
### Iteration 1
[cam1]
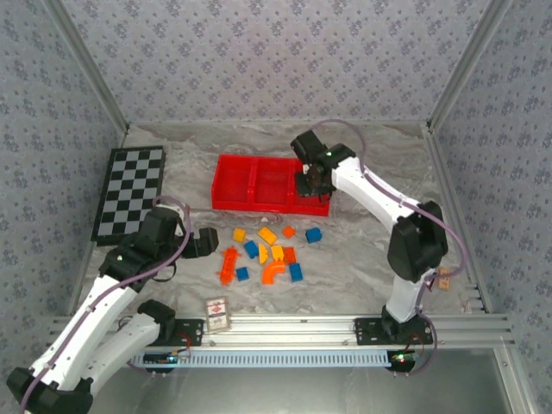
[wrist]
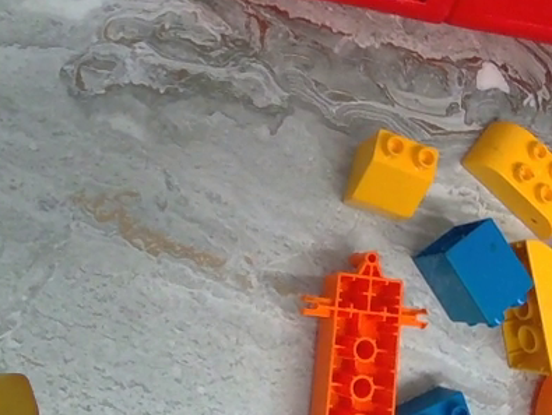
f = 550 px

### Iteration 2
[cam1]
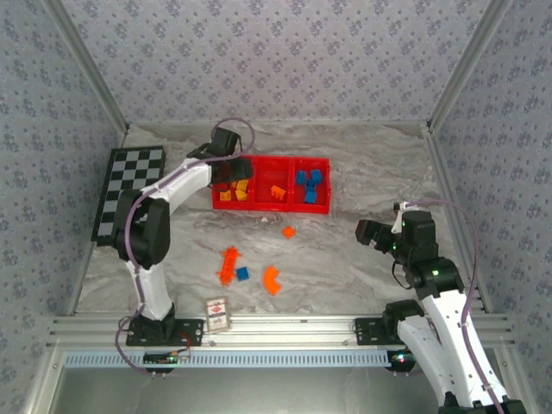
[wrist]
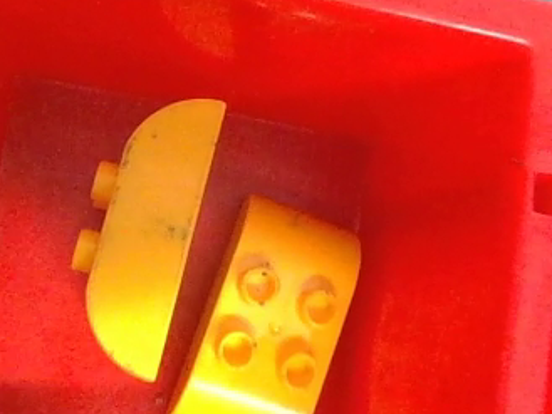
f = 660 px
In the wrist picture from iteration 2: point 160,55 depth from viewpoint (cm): 14.1
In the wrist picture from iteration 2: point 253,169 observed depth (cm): 18.0
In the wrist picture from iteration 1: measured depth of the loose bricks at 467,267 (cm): 24.6
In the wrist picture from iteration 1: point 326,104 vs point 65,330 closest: point 65,330
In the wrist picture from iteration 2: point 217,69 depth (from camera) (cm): 14.5
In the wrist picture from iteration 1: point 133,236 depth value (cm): 24.4
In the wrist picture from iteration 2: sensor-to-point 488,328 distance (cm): 11.6
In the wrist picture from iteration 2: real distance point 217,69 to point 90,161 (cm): 4.7
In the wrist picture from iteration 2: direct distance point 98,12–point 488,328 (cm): 9.1
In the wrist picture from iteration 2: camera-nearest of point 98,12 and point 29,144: point 98,12
